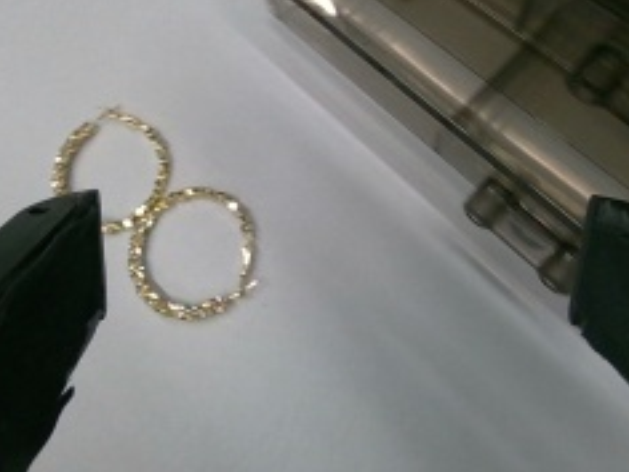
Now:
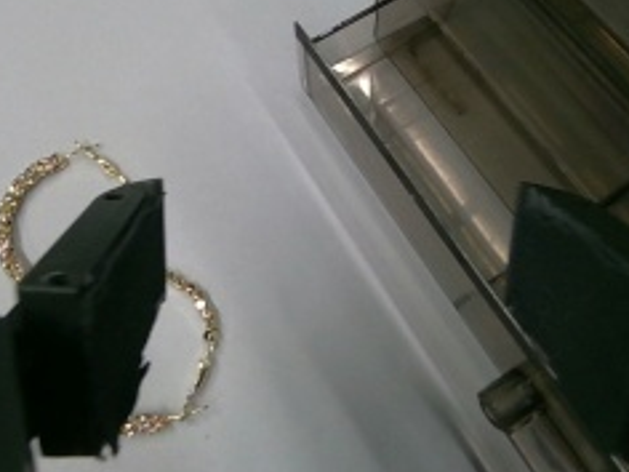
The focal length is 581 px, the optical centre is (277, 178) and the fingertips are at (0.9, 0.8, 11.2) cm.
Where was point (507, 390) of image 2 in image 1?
[484, 196]
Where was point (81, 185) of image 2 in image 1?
[114, 141]
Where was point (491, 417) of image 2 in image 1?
[477, 221]
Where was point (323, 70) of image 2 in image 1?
out of view
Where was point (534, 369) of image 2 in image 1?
[502, 175]
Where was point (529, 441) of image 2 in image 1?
[508, 229]
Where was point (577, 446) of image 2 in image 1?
[546, 223]
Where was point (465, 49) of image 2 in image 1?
out of view
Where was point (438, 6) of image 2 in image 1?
out of view
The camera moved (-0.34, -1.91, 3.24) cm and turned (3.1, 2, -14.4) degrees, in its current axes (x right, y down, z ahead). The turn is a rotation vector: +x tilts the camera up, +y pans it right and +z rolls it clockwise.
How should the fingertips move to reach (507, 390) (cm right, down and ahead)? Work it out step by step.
Same point in image 1: (484, 196)
Lens distortion: small
Without the rotation = (484, 196) rotated by (-3.1, -2, 14.4) degrees = (448, 275)
Disparity in y = 275 - 390 = -115 px
Pixels from centre = 275 - 178 = 97 px
Depth = (focal length * move down - pixels from centre * move ahead) / disparity = (581 * (-1.91) - 97 * 3.24) / (-115) = (-1109.71 - 314.28) / (-115) = -1423.99 / (-115) = 12.4 cm
Right of the camera = (x - centre x) * depth / focal length = (507 - 277) * 12.4 / 581 = 4.9 cm
Down from the camera = (y - centre y) * depth / focal length = (390 - 178) * 12.4 / 581 = 4.5 cm
Offset = (right, down, depth) - fingertips = (4.9, 4.5, 12.4) - (0.9, 0.8, 11.2) = (4.0, 3.7, 1.2) cm
Is that point where the fingertips would close? no
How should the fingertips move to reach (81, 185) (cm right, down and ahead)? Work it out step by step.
Same point in image 1: (114, 141)
Lens distortion: small
Without the rotation = (114, 141) rotated by (-3.1, -2, 14.4) degrees = (103, 130)
Disparity in y = 130 - 185 = -55 px
Pixels from centre = 130 - 178 = -48 px
Depth = (focal length * move down - pixels from centre * move ahead) / disparity = (581 * (-1.91) - (-48) * 3.24) / (-55) = (-1109.71 - (-155.52)) / (-55) = -954.19 / (-55) = 17.3 cm
Right of the camera = (x - centre x) * depth / focal length = (81 - 277) * 17.3 / 581 = -5.8 cm
Down from the camera = (y - centre y) * depth / focal length = (185 - 178) * 17.3 / 581 = 0.2 cm
Offset = (right, down, depth) - fingertips = (-5.8, 0.2, 17.3) - (0.9, 0.8, 11.2) = (-6.7, -0.6, 6.1) cm
Is that point where the fingertips would close? no
